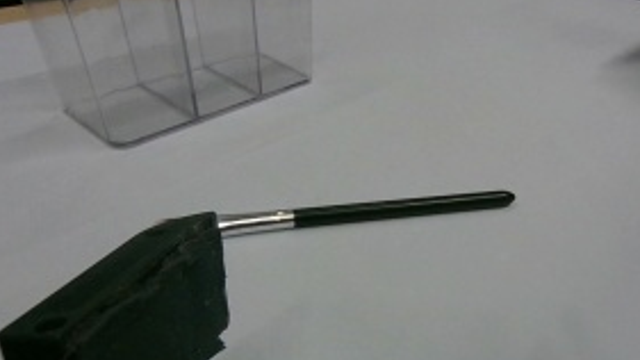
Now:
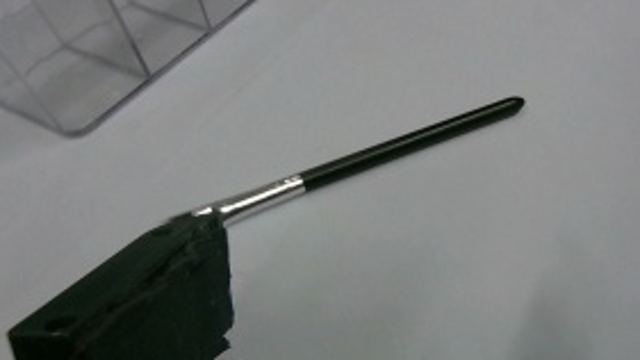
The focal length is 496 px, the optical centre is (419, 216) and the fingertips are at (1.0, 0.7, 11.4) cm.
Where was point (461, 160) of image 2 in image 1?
[444, 231]
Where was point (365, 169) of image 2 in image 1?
[354, 221]
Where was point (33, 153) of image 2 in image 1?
[77, 153]
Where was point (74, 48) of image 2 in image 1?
[146, 88]
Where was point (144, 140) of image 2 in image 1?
[173, 162]
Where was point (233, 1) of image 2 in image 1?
[287, 79]
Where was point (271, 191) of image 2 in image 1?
[263, 218]
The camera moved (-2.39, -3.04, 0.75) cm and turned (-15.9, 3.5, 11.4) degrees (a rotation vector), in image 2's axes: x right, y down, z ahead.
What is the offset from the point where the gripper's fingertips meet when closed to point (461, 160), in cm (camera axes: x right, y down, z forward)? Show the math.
Same point in image 1: (444, 231)
Lens distortion: small
Without the rotation = (444, 231) rotated by (15.9, -3.5, -11.4) degrees = (403, 89)
Parallax in y = 89 - 160 = -71 px
Pixels from centre = 89 - 216 = -127 px
Depth = (focal length * move down - pixels from centre * move ahead) / parallax = (496 * (-3.04) - (-127) * 0.75) / (-71) = (-1507.84 - (-95.25)) / (-71) = -1412.59 / (-71) = 19.9 cm
Right of the camera = (x - centre x) * depth / focal length = (461 - 419) * 19.9 / 496 = 1.7 cm
Down from the camera = (y - centre y) * depth / focal length = (160 - 216) * 19.9 / 496 = -2.2 cm
Offset = (right, down, depth) - fingertips = (1.7, -2.2, 19.9) - (1.0, 0.7, 11.4) = (0.7, -2.9, 8.5) cm
Is that point where the fingertips would close? no
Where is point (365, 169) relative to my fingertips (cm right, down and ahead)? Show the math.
Same point in image 1: (354, 221)
Lens distortion: small
Without the rotation = (354, 221) rotated by (15.9, -3.5, -11.4) degrees = (308, 97)
Parallax in y = 97 - 169 = -72 px
Pixels from centre = 97 - 216 = -119 px
Depth = (focal length * move down - pixels from centre * move ahead) / parallax = (496 * (-3.04) - (-119) * 0.75) / (-72) = (-1507.84 - (-89.25)) / (-72) = -1418.59 / (-72) = 19.7 cm
Right of the camera = (x - centre x) * depth / focal length = (365 - 419) * 19.7 / 496 = -2.1 cm
Down from the camera = (y - centre y) * depth / focal length = (169 - 216) * 19.7 / 496 = -1.9 cm
Offset = (right, down, depth) - fingertips = (-2.1, -1.9, 19.7) - (1.0, 0.7, 11.4) = (-3.1, -2.6, 8.3) cm
Is that point where the fingertips would close? no
